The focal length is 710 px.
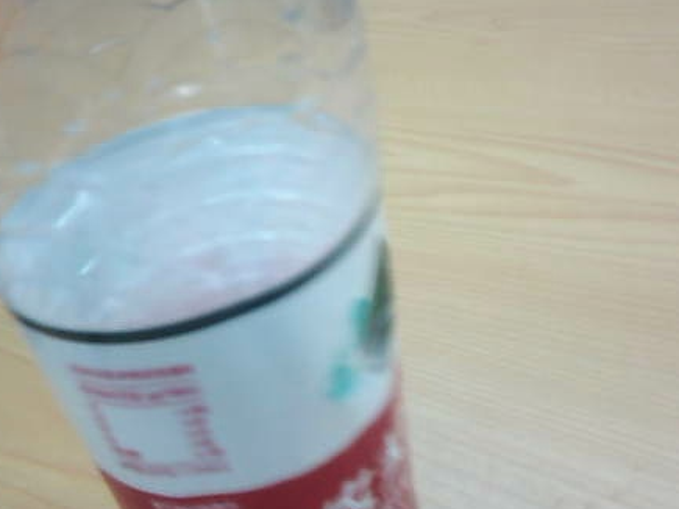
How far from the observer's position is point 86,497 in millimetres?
227

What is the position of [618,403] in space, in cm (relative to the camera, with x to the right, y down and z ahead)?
(8.7, 4.7, 22.9)

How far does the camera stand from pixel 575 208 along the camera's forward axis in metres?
0.31

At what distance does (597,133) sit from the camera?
357 millimetres

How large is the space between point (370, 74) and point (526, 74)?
93 mm

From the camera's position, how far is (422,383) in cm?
24.7

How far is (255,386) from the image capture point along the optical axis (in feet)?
0.33

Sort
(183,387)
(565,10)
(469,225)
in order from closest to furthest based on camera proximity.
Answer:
(183,387) → (469,225) → (565,10)

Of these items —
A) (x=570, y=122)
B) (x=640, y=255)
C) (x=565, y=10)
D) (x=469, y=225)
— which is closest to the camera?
(x=640, y=255)

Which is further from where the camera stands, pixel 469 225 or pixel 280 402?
pixel 469 225

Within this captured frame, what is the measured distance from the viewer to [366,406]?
121mm

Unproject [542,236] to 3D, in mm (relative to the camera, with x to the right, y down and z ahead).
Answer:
(83, -7, 302)

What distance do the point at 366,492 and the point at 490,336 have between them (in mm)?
141

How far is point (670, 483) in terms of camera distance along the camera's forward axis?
205 mm

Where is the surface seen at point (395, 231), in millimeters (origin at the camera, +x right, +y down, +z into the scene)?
(25, -10, 319)

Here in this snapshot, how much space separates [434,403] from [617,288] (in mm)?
85

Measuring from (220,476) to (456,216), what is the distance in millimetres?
230

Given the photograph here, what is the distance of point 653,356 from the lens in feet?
0.79

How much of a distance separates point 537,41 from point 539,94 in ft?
0.23

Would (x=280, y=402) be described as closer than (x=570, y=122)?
Yes

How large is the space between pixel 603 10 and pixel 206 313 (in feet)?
1.48

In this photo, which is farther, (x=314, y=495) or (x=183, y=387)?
(x=314, y=495)

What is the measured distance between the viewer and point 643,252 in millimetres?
284
